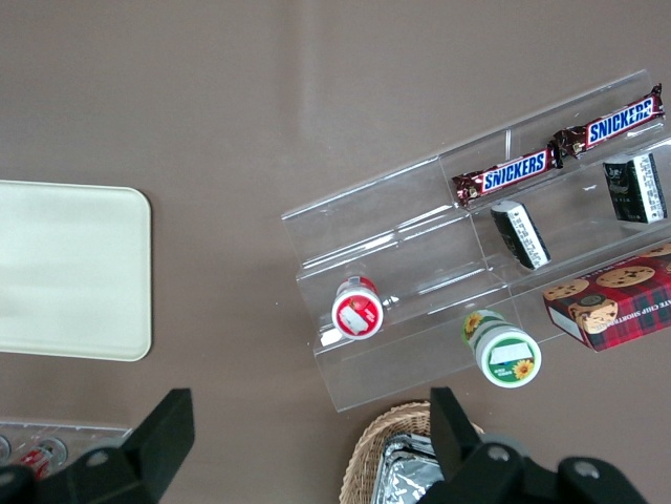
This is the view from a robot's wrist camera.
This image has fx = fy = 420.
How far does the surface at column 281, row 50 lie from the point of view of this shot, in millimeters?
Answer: Approximately 548 millimeters
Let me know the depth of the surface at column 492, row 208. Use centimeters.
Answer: Approximately 47.6 centimeters
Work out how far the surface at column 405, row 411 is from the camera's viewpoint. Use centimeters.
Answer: Approximately 58.8 centimeters
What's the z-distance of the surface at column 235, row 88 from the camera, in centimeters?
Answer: Approximately 55.9 centimeters
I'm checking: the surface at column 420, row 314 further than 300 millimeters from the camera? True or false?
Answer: True
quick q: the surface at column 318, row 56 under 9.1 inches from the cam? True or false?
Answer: False
